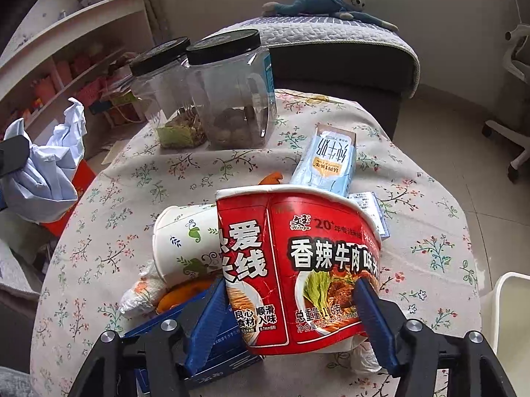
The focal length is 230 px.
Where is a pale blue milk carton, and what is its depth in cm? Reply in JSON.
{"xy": [327, 160], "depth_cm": 21.6}
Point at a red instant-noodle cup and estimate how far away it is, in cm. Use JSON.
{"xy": [301, 241], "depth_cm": 11.2}
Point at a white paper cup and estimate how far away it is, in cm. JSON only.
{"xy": [182, 241], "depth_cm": 17.2}
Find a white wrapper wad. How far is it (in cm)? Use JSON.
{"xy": [140, 297], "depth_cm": 16.6}
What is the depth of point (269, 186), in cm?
11.8
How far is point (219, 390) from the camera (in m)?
0.147
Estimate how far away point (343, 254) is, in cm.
12.0
